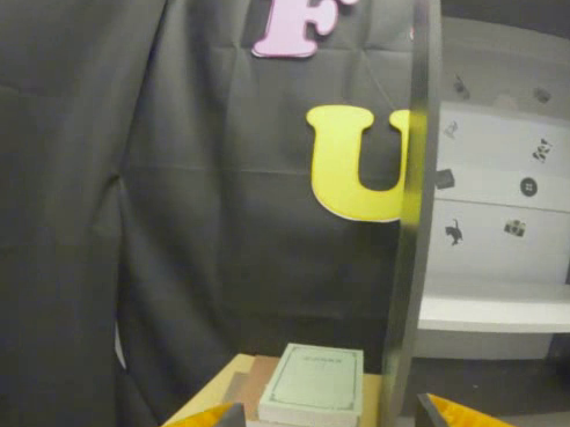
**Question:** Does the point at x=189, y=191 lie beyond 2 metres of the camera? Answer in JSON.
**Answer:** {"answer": false}

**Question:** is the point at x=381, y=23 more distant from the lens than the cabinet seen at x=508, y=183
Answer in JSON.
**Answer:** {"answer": true}

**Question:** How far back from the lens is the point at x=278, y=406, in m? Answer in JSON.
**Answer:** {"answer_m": 0.528}

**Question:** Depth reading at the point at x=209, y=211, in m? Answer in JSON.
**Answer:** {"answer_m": 0.950}

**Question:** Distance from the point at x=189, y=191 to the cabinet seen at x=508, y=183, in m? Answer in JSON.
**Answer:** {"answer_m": 0.763}

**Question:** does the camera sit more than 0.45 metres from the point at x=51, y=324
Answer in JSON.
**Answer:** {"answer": true}

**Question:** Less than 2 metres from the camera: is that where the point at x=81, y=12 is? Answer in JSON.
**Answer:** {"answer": true}

